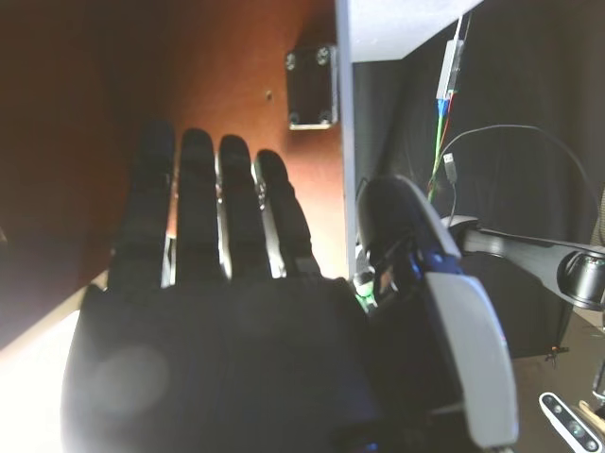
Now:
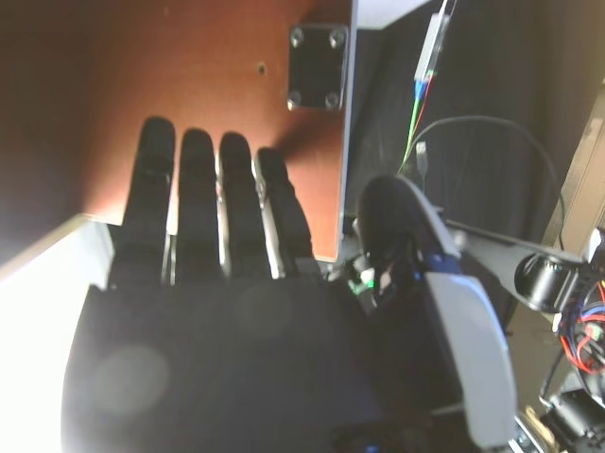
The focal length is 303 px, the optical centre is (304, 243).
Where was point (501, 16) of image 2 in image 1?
[515, 34]
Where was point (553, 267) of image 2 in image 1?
[595, 262]
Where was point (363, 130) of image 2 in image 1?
[392, 152]
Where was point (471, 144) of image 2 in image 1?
[500, 156]
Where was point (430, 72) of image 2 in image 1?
[450, 90]
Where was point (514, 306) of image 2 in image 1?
[569, 319]
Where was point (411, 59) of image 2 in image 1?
[432, 83]
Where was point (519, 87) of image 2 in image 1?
[543, 96]
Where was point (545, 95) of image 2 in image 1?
[572, 101]
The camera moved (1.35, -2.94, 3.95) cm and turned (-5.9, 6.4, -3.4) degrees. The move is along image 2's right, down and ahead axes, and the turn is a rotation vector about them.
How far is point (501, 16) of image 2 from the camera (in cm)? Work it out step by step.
Same point in image 1: (515, 34)
Lens distortion: too large to triangulate
Depth ≈ 74.7 cm
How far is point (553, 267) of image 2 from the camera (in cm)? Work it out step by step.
Same point in image 1: (595, 262)
Lens distortion: too large to triangulate
Depth ≈ 42.3 cm
